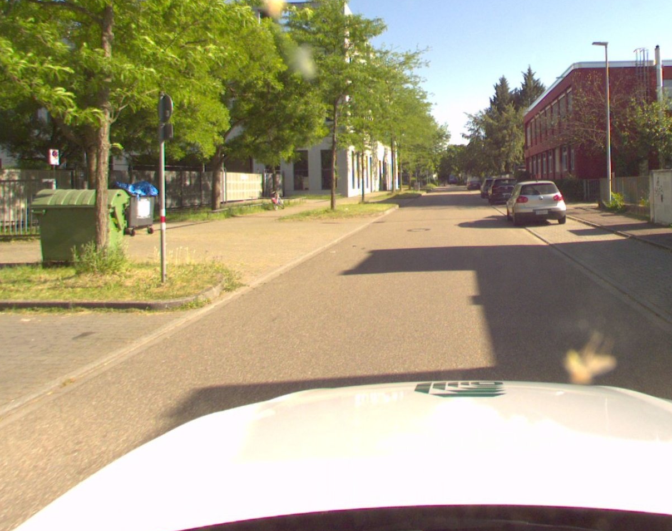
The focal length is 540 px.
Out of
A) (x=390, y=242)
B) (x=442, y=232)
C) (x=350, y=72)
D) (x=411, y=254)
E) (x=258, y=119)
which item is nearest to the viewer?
(x=411, y=254)

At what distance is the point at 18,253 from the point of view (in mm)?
13790

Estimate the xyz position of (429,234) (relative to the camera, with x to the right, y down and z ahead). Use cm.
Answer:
(274, -85, 1540)

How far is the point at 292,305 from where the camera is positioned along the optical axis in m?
7.38

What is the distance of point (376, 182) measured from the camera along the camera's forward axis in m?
69.7

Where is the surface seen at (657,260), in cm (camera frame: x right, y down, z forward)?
(581, -1, 894)

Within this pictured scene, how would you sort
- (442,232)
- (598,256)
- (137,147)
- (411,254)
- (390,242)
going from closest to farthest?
(598,256) < (411,254) < (390,242) < (442,232) < (137,147)

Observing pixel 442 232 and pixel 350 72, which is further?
pixel 350 72

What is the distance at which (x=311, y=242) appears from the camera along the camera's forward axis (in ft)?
49.0

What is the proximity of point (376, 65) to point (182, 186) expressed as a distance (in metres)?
16.5

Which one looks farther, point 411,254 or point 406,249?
point 406,249

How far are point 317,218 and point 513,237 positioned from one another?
11.4m

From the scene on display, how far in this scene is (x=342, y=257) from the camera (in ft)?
38.0

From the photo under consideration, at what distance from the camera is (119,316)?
755 cm

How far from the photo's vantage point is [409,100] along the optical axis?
4622cm

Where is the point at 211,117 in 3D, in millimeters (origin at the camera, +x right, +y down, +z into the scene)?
(-3617, -4419, 16906)

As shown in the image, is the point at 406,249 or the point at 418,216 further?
the point at 418,216

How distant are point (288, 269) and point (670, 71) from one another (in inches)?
1232

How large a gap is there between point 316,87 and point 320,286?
847 inches

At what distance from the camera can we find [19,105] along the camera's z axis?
23622 millimetres

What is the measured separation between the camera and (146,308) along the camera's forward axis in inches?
301

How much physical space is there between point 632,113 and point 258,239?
21.4m

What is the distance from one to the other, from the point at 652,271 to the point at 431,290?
3.67 meters
